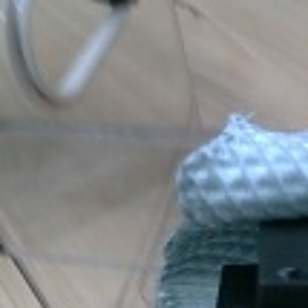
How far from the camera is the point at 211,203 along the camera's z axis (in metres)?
0.095

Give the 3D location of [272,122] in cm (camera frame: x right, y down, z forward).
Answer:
(5.9, -1.6, 30.8)

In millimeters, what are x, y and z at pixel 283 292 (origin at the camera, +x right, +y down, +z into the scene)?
(16, 17, 74)

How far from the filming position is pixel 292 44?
14.07 inches

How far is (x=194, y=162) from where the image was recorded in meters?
0.098

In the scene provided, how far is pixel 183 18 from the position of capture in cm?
40.5

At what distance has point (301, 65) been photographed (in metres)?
0.341

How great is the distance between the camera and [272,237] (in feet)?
0.283

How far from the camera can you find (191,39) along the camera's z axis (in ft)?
1.262

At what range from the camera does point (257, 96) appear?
0.326 meters

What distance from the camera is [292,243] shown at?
0.084 m

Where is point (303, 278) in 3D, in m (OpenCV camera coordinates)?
(0.019, 0.015, 0.075)
